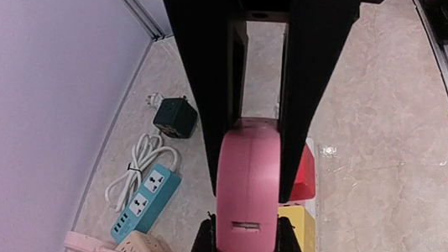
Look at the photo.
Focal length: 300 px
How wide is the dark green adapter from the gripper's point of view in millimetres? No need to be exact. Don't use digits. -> Seventy-six millimetres
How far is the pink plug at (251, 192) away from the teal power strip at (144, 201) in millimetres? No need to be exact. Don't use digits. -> Four hundred forty-six millimetres
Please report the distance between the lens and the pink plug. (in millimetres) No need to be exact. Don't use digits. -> Seventy-two millimetres
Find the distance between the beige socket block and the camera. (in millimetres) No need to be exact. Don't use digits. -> Three hundred sixty-three millimetres
